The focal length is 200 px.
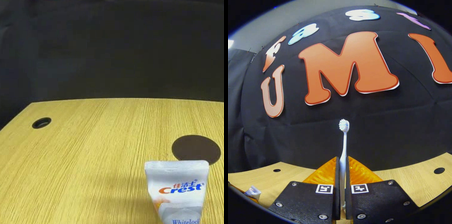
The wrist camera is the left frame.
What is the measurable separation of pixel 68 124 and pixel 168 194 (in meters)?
0.424

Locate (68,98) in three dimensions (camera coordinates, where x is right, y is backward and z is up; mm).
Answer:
(-145, -629, 53)

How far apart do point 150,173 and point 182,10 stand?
422mm

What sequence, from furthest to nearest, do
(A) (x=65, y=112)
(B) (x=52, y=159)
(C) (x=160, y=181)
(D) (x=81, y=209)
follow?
(A) (x=65, y=112), (B) (x=52, y=159), (D) (x=81, y=209), (C) (x=160, y=181)

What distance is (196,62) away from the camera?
0.448 metres

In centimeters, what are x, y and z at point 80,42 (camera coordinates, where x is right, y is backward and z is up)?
(-9.8, -48.8, 21.0)

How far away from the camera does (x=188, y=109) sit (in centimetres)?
49.0

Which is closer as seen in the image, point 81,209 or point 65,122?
point 81,209

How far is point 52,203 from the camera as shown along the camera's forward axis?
0.916 ft

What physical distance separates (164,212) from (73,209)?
0.214 metres

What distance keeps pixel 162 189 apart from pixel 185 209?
22 millimetres

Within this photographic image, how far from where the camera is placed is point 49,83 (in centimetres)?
59.7

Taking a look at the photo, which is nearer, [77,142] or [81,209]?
[81,209]

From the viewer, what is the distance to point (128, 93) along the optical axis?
1.855 ft

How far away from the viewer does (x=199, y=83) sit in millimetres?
484

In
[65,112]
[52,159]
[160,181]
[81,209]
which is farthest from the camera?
[65,112]

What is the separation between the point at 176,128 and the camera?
418 millimetres

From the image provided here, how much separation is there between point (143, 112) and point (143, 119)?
0.037 metres

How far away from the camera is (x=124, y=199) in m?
0.267

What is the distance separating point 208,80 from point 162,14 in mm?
237

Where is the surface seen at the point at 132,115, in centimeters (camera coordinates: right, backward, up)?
(5.3, -49.8, -1.1)

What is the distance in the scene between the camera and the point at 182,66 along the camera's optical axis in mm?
467

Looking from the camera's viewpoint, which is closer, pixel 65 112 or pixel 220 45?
pixel 220 45
